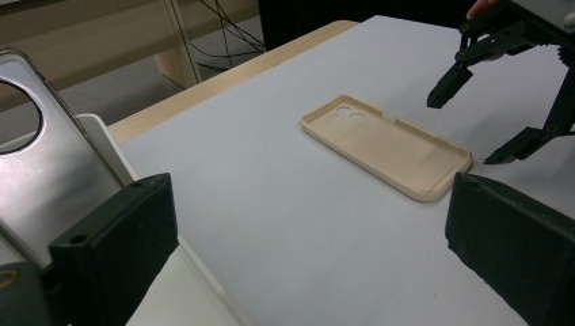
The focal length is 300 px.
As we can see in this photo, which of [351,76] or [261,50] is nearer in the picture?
[351,76]

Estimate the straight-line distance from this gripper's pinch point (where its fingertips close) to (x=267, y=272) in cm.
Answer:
13.2

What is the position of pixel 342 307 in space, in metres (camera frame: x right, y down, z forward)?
(0.037, 0.097, 0.196)

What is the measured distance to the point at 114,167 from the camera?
0.236 metres

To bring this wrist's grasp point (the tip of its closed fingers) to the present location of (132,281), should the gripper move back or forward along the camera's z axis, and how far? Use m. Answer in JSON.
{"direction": "back", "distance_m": 0.044}

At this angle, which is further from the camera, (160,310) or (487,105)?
(487,105)

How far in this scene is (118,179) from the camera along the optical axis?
0.802 feet

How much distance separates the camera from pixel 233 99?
41.6 cm

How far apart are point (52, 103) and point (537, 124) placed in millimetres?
454

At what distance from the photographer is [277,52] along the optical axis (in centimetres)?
57.1

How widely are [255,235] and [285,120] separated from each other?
0.167 meters

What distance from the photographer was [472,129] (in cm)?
31.9

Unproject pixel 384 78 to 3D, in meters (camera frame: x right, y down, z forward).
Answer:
(0.138, -0.121, 0.416)

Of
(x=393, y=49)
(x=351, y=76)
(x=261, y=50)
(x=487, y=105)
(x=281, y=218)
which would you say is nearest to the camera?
(x=281, y=218)

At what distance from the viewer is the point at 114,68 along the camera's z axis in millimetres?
1445

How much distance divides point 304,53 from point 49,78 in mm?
1357

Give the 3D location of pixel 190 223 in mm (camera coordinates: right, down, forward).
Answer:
(-85, 53, 260)

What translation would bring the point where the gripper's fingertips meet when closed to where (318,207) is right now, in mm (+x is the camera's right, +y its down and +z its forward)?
(18, 31, 148)

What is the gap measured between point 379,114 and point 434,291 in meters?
0.211

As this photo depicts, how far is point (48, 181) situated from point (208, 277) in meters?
0.179

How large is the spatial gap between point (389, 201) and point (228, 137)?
0.640 ft

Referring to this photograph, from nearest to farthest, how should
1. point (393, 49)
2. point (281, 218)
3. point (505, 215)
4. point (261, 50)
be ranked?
1. point (505, 215)
2. point (281, 218)
3. point (393, 49)
4. point (261, 50)

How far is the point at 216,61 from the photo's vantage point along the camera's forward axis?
207.1cm

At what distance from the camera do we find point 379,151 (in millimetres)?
307

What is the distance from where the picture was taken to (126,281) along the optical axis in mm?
67

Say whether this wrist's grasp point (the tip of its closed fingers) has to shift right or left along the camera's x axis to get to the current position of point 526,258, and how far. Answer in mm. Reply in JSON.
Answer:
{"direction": "right", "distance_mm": 45}
